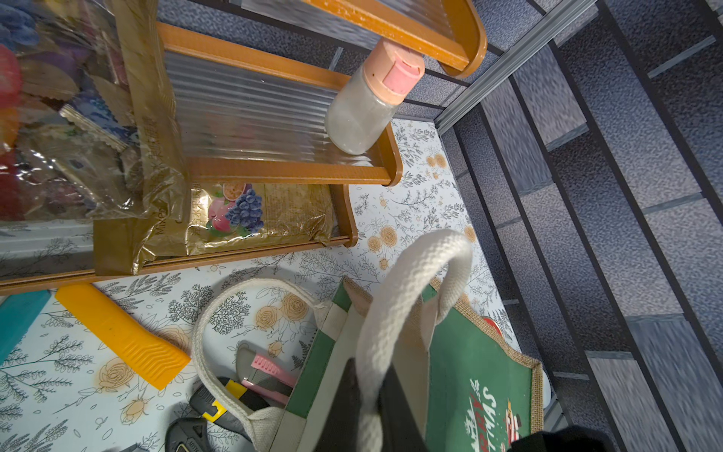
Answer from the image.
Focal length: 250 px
The 3D distance between pixel x=153, y=222 and the pink-grey knife seen at x=266, y=371 comes to 20.1 cm.
The 3D distance between pixel x=225, y=285 and pixel x=549, y=320 comes to 70.1 cm.
The 3D distance between pixel x=665, y=91 and pixel x=591, y=87 comes to 10.4 cm.
The 3D distance between pixel x=573, y=53 and pixel x=453, y=158 comes to 33.2 cm.
The pink-grey knife seen at x=266, y=371 is at a depth of 31.1 cm.
Pixel x=225, y=285 sits 32.7 cm from the camera.
